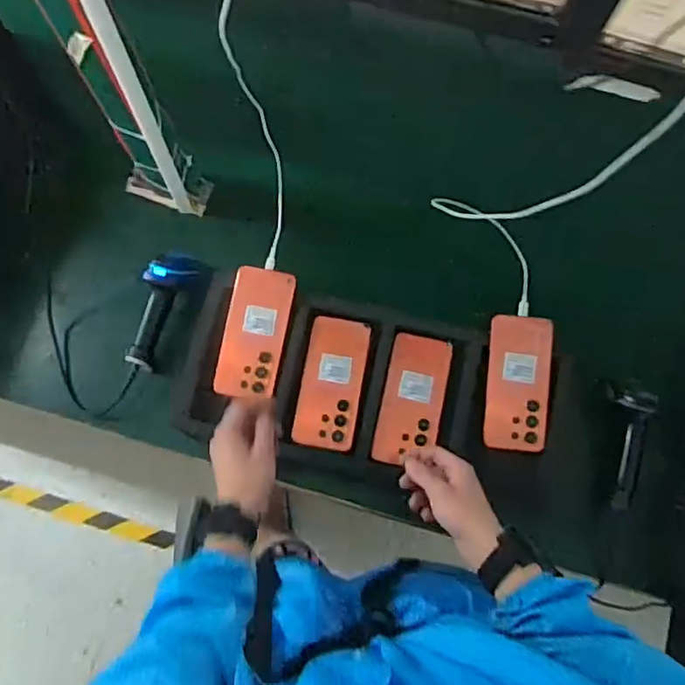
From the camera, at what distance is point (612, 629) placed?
470 millimetres

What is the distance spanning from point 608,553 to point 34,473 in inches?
53.30

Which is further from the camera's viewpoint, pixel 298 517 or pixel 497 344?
pixel 298 517

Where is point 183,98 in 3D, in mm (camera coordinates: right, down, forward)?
(-219, -337, 810)

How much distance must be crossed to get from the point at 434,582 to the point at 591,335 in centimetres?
36.9

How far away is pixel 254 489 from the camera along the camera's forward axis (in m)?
0.580

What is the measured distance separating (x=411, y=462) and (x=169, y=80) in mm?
591

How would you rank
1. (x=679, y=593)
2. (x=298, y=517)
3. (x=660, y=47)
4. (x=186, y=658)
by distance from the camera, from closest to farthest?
(x=660, y=47), (x=186, y=658), (x=679, y=593), (x=298, y=517)

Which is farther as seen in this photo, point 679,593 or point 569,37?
point 679,593

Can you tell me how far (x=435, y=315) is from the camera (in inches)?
29.91

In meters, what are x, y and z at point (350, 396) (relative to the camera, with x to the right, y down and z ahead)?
(0.011, 0.069, 0.755)

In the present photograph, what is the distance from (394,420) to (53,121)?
64.2 cm

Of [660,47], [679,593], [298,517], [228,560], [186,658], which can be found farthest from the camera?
[298,517]

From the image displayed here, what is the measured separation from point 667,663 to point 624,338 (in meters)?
0.410

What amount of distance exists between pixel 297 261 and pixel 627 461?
19.29 inches

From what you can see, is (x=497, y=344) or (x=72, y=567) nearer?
(x=497, y=344)

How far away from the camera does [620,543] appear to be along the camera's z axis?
722mm

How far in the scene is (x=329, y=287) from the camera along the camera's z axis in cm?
77.1

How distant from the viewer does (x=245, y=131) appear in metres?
0.843

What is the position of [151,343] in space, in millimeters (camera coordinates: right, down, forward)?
(-253, 2, 779)

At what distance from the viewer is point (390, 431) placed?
2.436 ft

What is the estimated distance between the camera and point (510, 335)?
29.43 inches

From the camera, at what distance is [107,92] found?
638 mm
